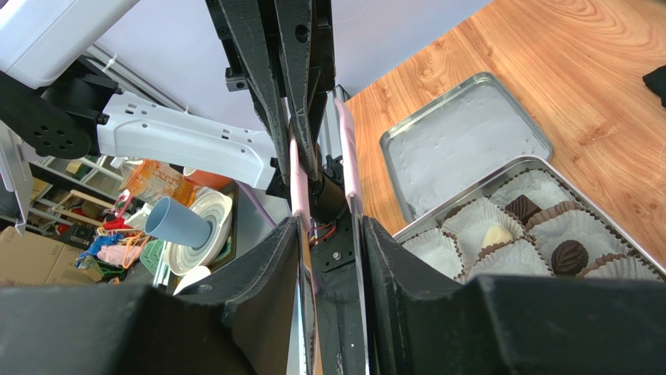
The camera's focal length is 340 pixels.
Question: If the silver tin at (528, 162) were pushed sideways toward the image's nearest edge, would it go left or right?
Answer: right

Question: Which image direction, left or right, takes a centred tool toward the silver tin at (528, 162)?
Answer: right

